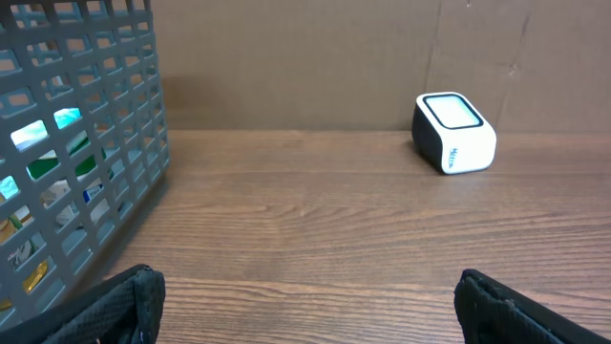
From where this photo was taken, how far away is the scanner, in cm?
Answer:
44.5 centimeters.
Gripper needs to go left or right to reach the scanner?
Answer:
Right.
